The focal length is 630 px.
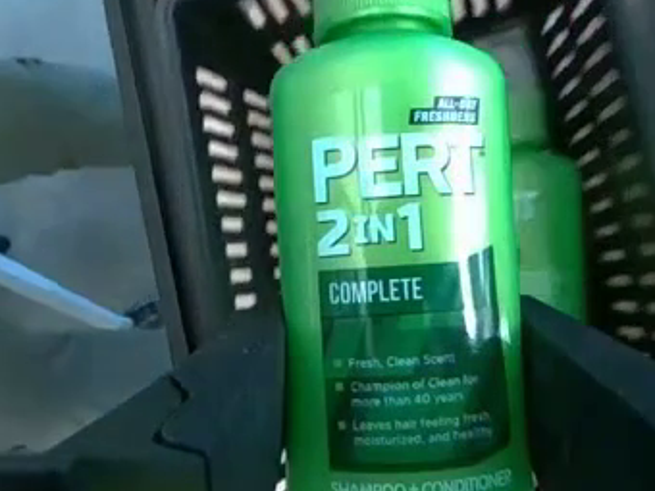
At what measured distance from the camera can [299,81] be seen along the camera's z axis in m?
0.09

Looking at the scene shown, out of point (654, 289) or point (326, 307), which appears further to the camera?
point (654, 289)

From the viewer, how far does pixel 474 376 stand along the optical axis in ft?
0.28

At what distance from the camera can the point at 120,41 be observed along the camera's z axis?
8.92 inches

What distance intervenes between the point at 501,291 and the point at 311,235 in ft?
0.09

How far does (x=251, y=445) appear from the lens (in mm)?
77

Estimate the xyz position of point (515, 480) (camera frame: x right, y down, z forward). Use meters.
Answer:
(0.026, 0.032, 0.086)

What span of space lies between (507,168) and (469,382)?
0.106 ft

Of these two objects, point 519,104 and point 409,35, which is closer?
point 409,35

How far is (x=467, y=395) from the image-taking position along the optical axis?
8.3 cm

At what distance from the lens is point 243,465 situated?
7.3cm

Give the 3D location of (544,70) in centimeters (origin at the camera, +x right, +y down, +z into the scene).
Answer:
(6.5, -5.3, 18.3)

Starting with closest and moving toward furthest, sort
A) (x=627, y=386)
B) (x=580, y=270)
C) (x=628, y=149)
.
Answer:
(x=627, y=386) → (x=628, y=149) → (x=580, y=270)

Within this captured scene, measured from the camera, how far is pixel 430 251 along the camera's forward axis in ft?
0.28

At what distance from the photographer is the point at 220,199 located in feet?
0.55

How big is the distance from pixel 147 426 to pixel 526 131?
0.500 ft

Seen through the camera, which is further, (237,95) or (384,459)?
(237,95)

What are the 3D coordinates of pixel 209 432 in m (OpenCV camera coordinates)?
(-0.011, 0.018, 0.063)

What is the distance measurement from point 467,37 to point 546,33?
25 mm

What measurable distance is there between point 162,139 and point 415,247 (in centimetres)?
15.6

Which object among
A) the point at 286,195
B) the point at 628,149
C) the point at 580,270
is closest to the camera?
the point at 286,195

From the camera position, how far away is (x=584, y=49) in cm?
15.5

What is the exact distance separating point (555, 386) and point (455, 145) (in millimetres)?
35
